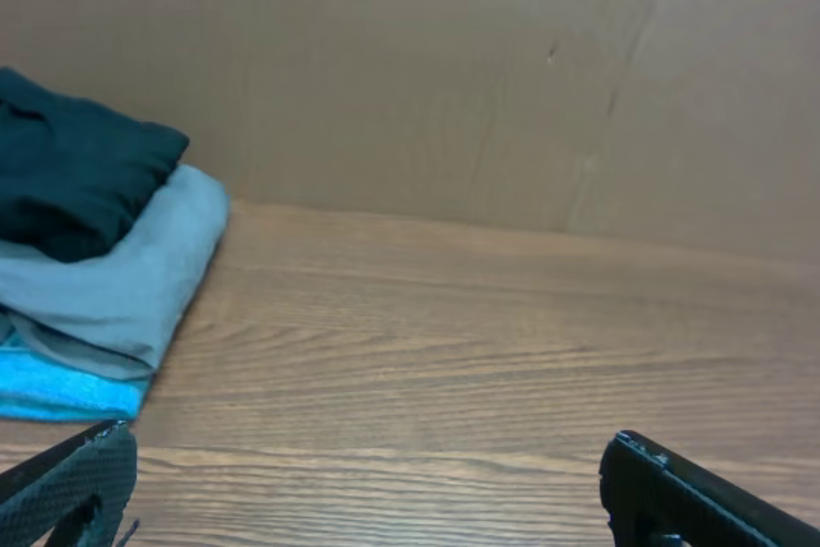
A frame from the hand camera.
With respect to the gripper tips, the lateral displacement of the black garment at (61, 167) is 8.7 inches to the left.
To grasp the gray garment at (91, 310), the jaws have to slide left.
Along the tool axis, the black garment at (61, 167) sits beyond the tool tip by 10.8 inches.
In the gripper's forward direction, the gap from the tips to the gray garment at (91, 310) measures 7.1 inches.
